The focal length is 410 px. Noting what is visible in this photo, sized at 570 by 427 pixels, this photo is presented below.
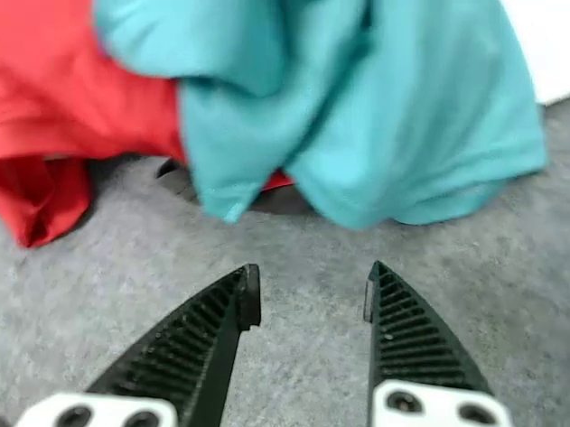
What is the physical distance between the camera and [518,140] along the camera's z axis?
0.638 feet

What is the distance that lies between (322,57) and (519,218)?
5.96 inches

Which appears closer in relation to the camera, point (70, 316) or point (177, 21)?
point (177, 21)

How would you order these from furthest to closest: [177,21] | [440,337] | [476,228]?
[476,228] → [177,21] → [440,337]

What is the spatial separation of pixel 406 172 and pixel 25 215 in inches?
8.32

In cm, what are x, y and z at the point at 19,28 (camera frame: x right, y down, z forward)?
(-12.5, -8.7, 19.0)

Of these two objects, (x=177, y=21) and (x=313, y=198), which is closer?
(x=177, y=21)

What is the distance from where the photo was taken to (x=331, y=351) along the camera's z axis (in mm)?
231

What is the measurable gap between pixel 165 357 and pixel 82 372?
0.195m

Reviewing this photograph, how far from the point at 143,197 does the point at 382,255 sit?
14.8cm

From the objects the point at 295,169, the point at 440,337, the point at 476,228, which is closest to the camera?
the point at 440,337

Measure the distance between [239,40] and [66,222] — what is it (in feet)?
0.604

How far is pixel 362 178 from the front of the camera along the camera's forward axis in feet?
0.523

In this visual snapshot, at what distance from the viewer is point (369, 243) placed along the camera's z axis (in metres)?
0.233

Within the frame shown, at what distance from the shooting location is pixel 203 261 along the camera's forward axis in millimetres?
243

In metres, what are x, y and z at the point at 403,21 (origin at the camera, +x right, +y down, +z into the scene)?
(0.039, -0.063, 0.136)

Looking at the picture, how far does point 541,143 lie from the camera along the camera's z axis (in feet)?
0.651

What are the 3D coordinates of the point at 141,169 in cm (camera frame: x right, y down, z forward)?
(-9.0, -2.8, 25.5)

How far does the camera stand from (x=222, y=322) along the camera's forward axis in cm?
10.6

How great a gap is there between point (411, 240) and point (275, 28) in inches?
5.59

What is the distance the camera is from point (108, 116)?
186 millimetres

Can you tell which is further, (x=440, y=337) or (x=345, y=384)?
(x=345, y=384)

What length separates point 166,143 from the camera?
18.4cm
